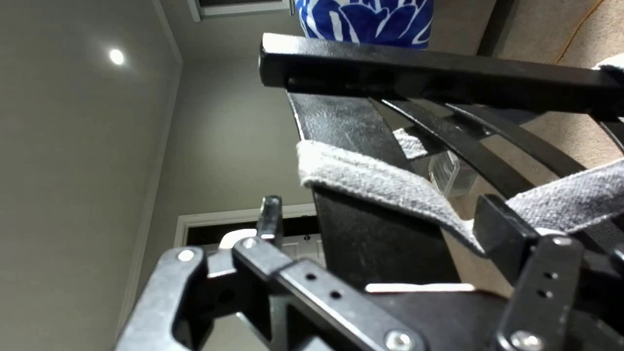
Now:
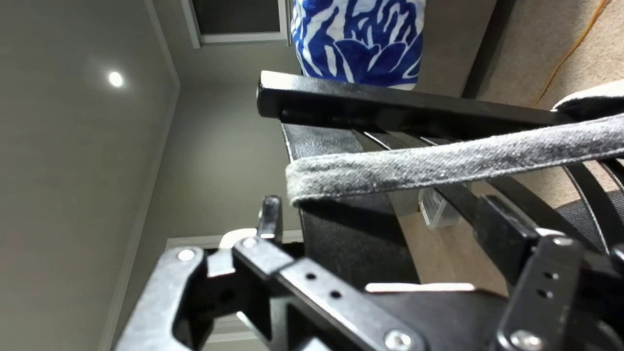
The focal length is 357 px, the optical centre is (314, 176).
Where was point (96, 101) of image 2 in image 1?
[99, 80]
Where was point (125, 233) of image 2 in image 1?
[137, 212]
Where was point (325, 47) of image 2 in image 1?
[330, 13]
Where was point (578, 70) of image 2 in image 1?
[602, 28]
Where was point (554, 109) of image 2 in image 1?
[595, 67]
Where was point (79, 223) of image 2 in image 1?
[91, 203]
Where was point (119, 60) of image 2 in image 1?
[119, 36]
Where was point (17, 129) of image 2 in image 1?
[22, 112]
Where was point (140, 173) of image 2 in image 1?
[148, 152]
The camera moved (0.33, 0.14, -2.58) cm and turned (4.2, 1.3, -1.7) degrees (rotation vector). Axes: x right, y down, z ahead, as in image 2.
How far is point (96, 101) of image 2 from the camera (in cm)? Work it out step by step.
Match in image 1: (99, 80)
Lens distortion: small
With the camera's turn undone = (99, 80) rotated by (-4.2, -1.3, 1.7) degrees = (94, 100)
Parallax in x = 94 - 96 = -2 px, too small to triangulate
Estimated depth ~ 287.1 cm
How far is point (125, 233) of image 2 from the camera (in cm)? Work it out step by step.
Match in image 1: (137, 212)
Lens distortion: small
With the camera's turn undone = (137, 212) rotated by (-4.2, -1.3, 1.7) degrees = (124, 234)
Parallax in x = 124 - 125 = -1 px, too small to triangulate
Estimated depth ~ 324.6 cm
